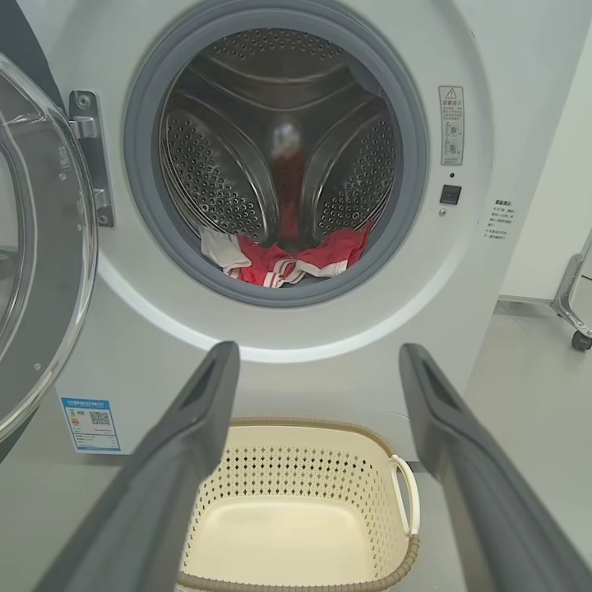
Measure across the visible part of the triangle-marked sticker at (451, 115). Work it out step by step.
Actual size ≈ 7.9 cm
Edges: (450, 85), (453, 165)
Apparent size = sqrt((453 - 450)^2 + (165 - 85)^2) = 80 px
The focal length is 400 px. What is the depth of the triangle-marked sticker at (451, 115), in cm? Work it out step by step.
Depth = focal length * actual size / apparent size = 400 * 7.9 / 80 = 39.5 cm
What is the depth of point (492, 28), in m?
0.37
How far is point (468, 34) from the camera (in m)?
0.38
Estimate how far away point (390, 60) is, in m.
0.39
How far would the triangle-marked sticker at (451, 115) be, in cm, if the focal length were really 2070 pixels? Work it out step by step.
Depth = focal length * actual size / apparent size = 2070 * 7.9 / 80 = 204.4 cm
